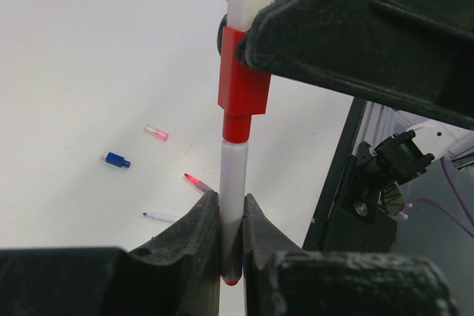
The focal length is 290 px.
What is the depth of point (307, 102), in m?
0.662
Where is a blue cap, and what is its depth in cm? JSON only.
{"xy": [114, 159], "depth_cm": 41.9}
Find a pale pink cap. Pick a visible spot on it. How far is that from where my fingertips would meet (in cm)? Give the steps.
Where the fingertips would meet: at (231, 197), depth ≈ 14.9 cm
Pale pink cap: at (156, 132), depth ≈ 47.6 cm
Ahead = object depth - fingertip depth = 47.6 - 14.9 = 32.7 cm
Right of the fingertips ≈ -13.4 cm
Down from the fingertips ≈ -6.9 cm
Straight-line distance = sqrt(ahead^2 + right^2 + down^2) = sqrt(32.7^2 + (-13.4)^2 + (-6.9)^2) = 36.0 cm
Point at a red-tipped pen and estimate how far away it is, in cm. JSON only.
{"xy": [233, 168], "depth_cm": 9.9}
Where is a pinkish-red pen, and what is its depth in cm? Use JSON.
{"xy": [198, 182], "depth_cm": 45.6}
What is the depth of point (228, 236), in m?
0.111
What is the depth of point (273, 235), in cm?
8.8
